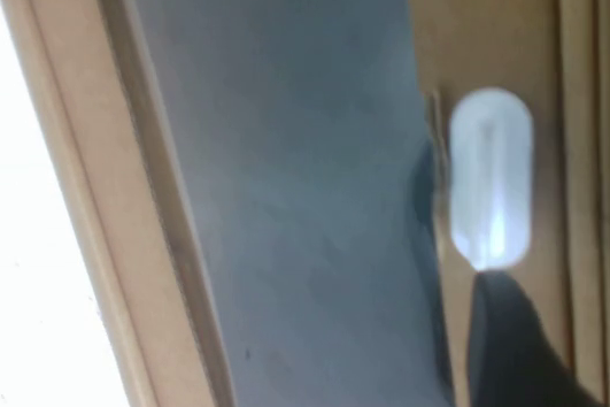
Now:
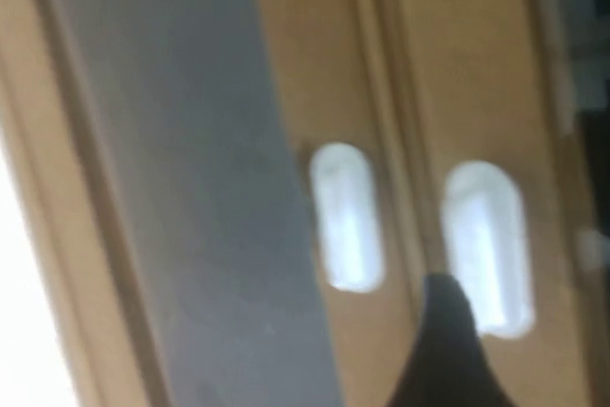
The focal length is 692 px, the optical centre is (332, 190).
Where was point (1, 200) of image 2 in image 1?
[19, 138]
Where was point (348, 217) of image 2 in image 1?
[500, 183]
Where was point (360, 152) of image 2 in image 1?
[522, 98]
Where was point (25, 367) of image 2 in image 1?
[61, 334]
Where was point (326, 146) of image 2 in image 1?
[474, 89]
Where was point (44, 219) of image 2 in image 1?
[75, 161]
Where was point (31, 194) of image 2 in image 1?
[57, 131]
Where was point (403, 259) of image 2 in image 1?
[566, 235]
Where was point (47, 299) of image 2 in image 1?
[81, 254]
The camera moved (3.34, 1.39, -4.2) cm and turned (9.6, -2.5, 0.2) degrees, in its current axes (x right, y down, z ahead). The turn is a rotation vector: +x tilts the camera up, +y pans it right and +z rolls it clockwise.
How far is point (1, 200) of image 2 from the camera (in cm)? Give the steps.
Match in image 1: (19, 138)
Lens distortion: small
Corrected for the turn = (19, 138) rotated by (-9.6, 2.5, -0.2) degrees = (54, 255)
Parallax in y = 255 - 200 = 55 px
Pixels from centre = 255 - 190 = 65 px
Depth = (focal length × move down - pixels from centre × move ahead) / parallax = (692 × 1.39 - 65 × (-4.2)) / 55 = (961.88 - (-273)) / 55 = 1234.88 / 55 = 22.5 cm
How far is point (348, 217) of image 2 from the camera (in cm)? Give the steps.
Match in image 1: (500, 183)
Lens distortion: small
Corrected for the turn = (500, 183) rotated by (-9.6, 2.5, -0.2) degrees = (535, 300)
Parallax in x = 535 - 348 = 187 px
Pixels from centre = 535 - 332 = 203 px
Depth = (focal length × move right - pixels from centre × move ahead) / parallax = (692 × 3.34 - 203 × (-4.2)) / 187 = (2311.28 - (-852.6)) / 187 = 3163.88 / 187 = 16.9 cm
